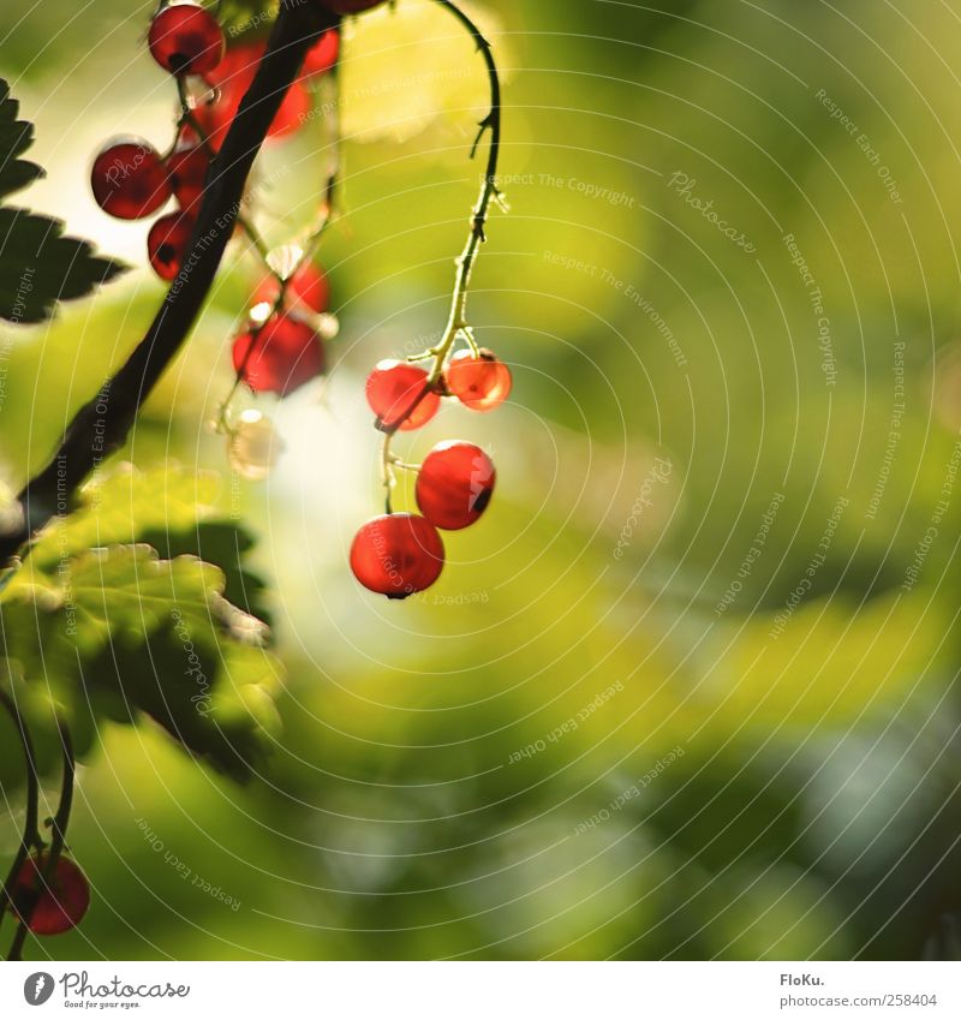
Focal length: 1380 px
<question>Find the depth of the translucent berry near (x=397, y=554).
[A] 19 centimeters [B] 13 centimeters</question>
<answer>B</answer>
